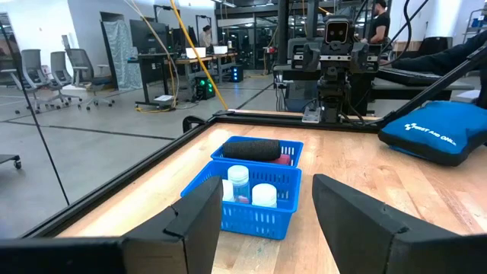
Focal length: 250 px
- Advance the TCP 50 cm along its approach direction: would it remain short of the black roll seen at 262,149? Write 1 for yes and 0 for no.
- 0
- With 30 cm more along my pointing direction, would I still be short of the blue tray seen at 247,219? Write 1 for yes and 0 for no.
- 0
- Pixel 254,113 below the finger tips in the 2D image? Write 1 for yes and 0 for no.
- 0.
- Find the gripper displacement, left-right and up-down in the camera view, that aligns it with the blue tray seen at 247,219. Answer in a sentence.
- Adjust 0.8 cm left and 15.1 cm down.
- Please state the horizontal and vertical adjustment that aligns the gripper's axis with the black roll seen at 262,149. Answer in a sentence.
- You'd move 2.0 cm right and 11.2 cm down.
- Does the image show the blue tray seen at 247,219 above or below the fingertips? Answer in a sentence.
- In the image, the blue tray seen at 247,219 is below the fingertips.
